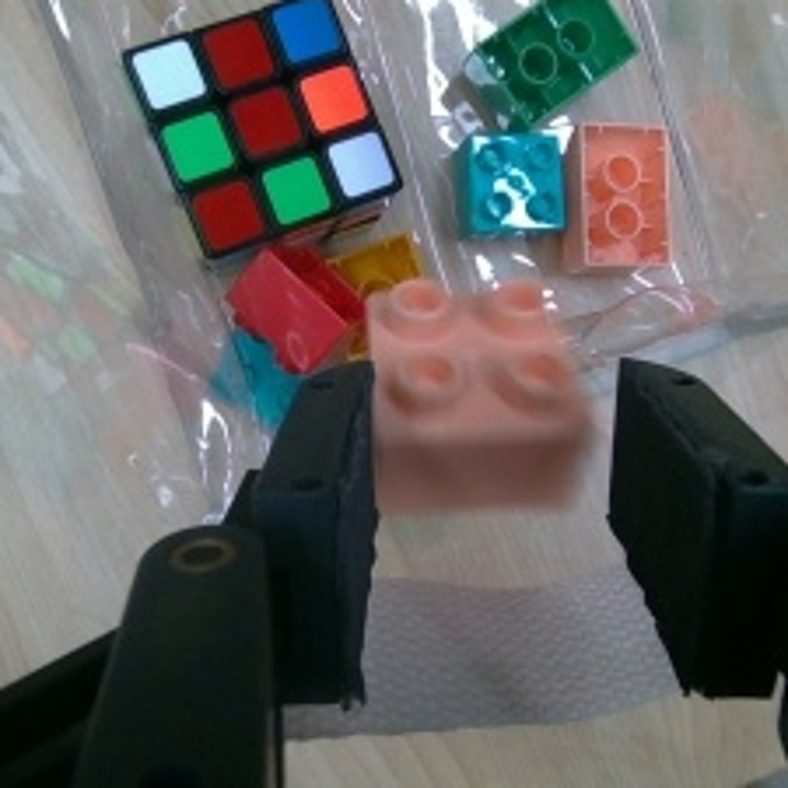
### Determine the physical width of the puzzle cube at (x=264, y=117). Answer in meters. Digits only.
0.053

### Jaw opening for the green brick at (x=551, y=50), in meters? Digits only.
0.032

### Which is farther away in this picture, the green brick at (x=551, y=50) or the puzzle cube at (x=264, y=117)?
green brick

